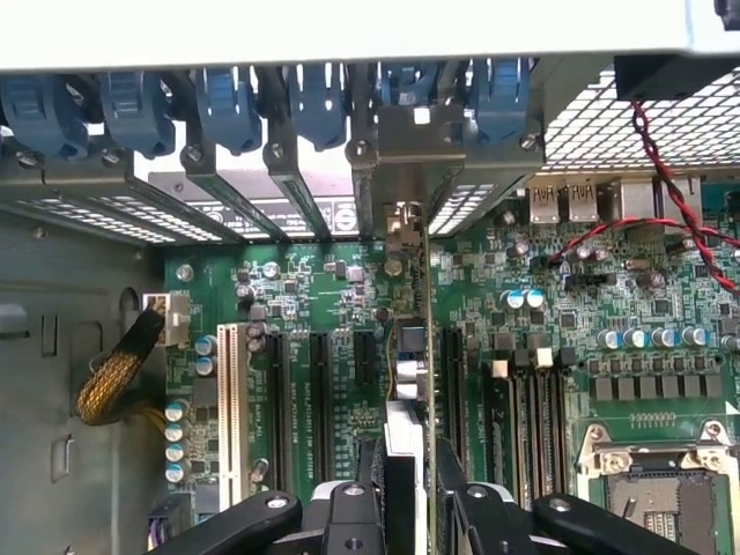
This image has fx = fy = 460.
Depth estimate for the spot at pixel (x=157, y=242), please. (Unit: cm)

20.4 centimetres

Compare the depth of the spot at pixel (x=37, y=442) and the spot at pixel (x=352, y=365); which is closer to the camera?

the spot at pixel (x=37, y=442)

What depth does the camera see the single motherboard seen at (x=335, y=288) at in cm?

22.0 centimetres

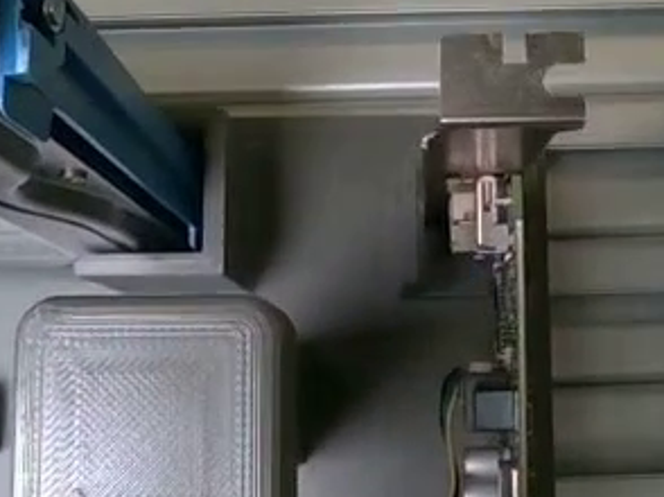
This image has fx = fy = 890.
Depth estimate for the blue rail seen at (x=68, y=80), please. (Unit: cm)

12.9 centimetres

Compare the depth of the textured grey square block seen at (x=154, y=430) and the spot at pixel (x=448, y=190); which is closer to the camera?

the textured grey square block seen at (x=154, y=430)

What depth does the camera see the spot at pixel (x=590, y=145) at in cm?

24.1 centimetres

